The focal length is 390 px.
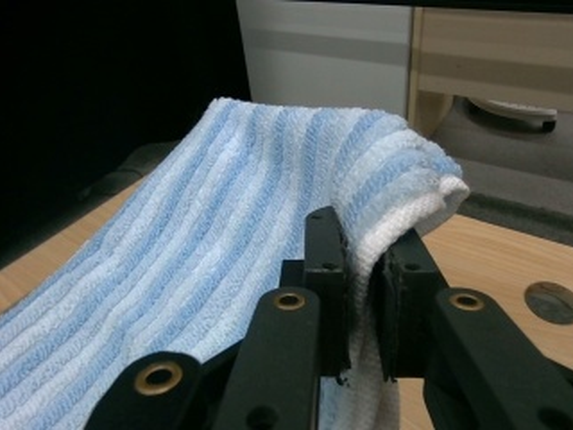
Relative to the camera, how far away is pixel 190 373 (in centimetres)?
5.8

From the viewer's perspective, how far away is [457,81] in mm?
1261

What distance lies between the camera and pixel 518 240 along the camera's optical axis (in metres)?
0.403

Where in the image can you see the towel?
[237, 233]

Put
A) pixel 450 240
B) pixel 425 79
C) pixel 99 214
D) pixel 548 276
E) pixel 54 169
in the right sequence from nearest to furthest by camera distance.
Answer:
pixel 548 276, pixel 450 240, pixel 99 214, pixel 425 79, pixel 54 169

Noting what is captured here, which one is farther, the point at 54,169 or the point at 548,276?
the point at 54,169

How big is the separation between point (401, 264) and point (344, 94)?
1.498 m

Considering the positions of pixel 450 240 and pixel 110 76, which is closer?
pixel 450 240

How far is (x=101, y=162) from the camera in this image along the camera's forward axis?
1.536m

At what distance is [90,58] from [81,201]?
553 mm

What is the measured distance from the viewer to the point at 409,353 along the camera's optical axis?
7.8 cm

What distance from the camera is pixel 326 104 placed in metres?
1.552

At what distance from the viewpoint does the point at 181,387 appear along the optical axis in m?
0.055

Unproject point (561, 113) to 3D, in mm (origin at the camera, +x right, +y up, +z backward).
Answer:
(1280, 473, -1699)

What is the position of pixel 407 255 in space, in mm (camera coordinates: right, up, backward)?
(26, -9, -81)

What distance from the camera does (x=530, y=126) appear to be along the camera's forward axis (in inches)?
65.13

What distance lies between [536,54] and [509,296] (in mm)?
1067

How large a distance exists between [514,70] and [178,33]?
1.164m
